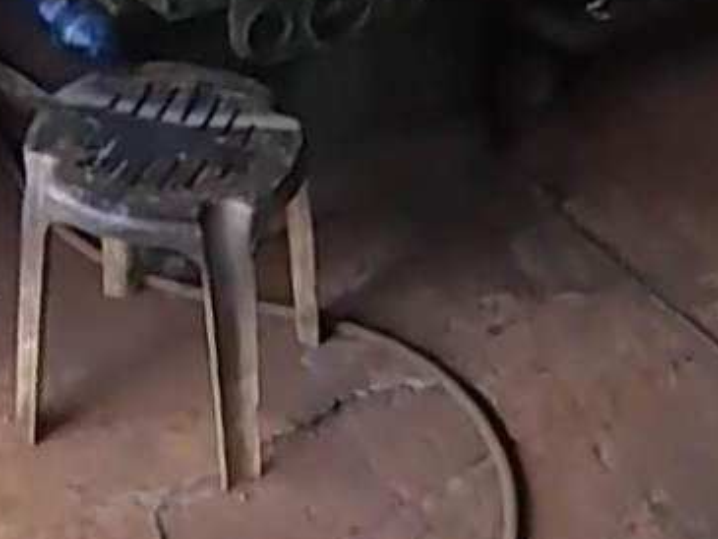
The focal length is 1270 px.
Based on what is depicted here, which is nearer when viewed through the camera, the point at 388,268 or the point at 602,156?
the point at 388,268

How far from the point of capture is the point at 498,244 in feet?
6.756

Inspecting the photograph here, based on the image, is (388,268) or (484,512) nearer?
(484,512)

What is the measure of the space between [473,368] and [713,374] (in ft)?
1.223

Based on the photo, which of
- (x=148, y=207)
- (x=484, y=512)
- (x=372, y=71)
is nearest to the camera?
(x=148, y=207)

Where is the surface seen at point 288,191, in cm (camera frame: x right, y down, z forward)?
(-8.6, -9.5, 156.9)

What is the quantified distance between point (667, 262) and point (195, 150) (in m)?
1.052

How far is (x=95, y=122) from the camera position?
62.27 inches

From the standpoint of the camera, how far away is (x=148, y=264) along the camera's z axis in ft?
6.535

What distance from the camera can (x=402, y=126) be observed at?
2.292 m

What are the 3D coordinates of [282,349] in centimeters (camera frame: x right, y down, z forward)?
(-11.3, 11.8, 190.4)

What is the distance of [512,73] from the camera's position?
2282mm

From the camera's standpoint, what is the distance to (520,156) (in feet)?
7.531

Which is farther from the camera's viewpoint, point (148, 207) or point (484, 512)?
point (484, 512)

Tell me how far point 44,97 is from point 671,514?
100.1 centimetres

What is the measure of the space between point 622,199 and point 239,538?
39.93 inches

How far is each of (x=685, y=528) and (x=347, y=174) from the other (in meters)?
0.870

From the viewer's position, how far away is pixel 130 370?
6.035ft

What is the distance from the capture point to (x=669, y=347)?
6.372 ft

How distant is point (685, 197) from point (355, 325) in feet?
2.439

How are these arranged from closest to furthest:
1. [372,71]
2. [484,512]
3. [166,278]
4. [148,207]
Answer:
[148,207], [484,512], [166,278], [372,71]

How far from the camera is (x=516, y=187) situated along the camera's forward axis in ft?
7.495

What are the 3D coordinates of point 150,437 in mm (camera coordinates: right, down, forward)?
(-283, 229, 1761)
